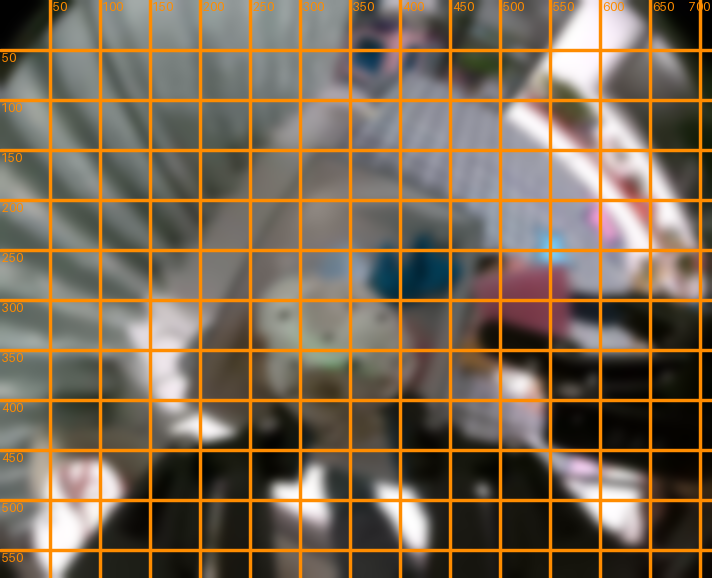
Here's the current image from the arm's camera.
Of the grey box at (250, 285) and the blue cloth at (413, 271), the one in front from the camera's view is the grey box.
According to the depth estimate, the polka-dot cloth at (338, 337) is 86 mm from the camera.
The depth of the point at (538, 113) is 1085 mm.
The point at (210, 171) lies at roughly 787 mm from the camera.
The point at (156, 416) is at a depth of 727 mm.
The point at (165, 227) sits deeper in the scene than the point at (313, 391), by 647 mm.
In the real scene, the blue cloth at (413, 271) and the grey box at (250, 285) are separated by 187 mm, point to point.
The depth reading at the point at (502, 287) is 119 mm.
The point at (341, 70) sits 1116 mm from the camera.
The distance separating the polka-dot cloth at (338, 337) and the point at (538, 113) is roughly 1973 mm.
